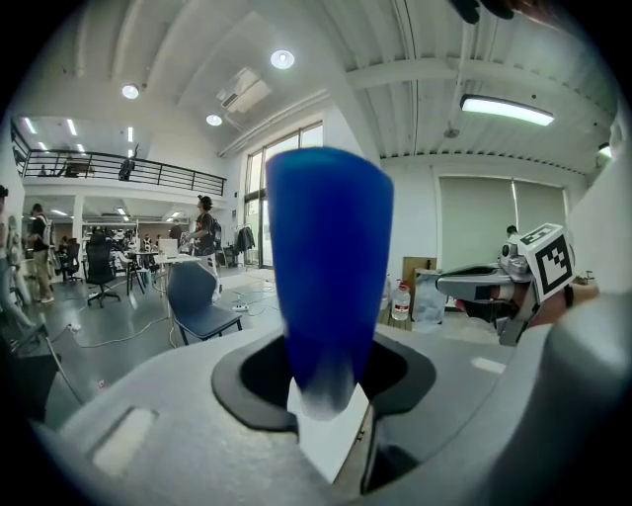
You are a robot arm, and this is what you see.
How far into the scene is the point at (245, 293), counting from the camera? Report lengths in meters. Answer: 2.559 m
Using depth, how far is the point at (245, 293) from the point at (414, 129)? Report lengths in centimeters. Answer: 384.2 cm
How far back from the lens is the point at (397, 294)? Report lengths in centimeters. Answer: 206.3 cm
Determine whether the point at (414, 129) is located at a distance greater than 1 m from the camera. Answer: yes
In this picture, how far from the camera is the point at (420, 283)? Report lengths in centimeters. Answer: 200.1 cm
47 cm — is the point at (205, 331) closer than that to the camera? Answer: no
